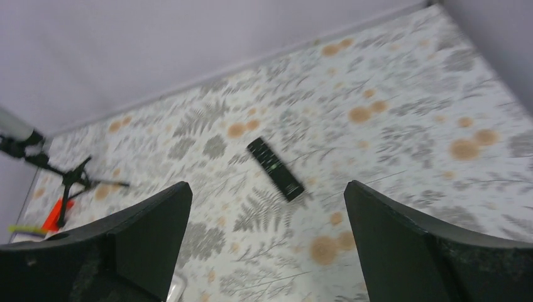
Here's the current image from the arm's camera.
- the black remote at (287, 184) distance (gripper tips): 0.346 m
